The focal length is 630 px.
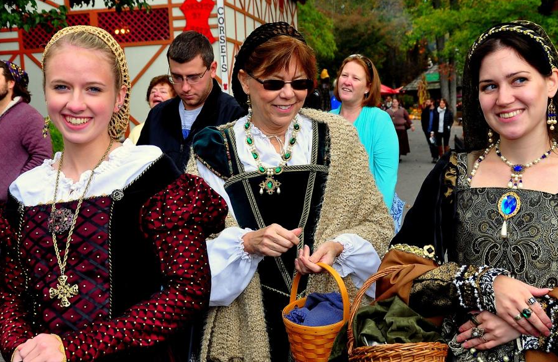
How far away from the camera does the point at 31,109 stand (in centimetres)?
586

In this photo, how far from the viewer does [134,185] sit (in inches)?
78.6

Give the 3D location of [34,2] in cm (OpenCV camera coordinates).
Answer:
(-261, -191, 695)

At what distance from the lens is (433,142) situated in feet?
61.8

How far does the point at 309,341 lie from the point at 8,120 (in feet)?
14.6

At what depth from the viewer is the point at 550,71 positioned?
83.2 inches

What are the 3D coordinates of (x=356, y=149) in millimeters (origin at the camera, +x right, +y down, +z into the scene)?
(347, -141, 2835)

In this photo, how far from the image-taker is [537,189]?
2.10m

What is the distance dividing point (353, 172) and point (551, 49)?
0.97 metres

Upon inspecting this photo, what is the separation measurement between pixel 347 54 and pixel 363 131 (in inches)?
1529

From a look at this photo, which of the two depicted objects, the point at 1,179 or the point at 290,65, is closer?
the point at 290,65

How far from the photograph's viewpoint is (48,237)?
6.41 ft

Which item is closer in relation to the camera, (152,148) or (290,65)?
(152,148)

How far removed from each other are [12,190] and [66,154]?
0.69ft

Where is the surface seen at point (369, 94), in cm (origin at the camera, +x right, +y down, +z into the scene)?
(80, -76, 563)

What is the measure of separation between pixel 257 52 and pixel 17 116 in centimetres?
380

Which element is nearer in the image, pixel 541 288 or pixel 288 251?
pixel 541 288

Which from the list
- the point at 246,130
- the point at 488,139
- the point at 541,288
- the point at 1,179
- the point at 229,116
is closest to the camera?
the point at 541,288

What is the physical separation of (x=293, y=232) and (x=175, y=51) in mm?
2310

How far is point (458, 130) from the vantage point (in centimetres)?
3125

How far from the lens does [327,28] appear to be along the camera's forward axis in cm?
2949

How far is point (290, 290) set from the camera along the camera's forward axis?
2646 mm

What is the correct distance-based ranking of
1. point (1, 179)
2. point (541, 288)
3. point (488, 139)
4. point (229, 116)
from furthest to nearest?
point (1, 179) > point (229, 116) > point (488, 139) > point (541, 288)
